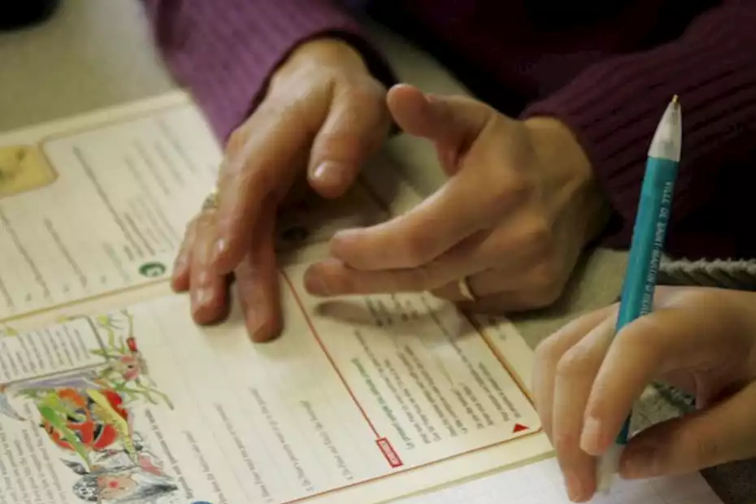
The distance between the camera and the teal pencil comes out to 538 millimeters.
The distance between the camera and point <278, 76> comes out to 748 millimeters.
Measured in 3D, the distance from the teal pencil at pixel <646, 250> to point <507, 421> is 106 millimeters.
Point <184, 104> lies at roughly 804 millimeters from the camera.
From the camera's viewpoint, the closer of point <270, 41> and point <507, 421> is point <507, 421>.
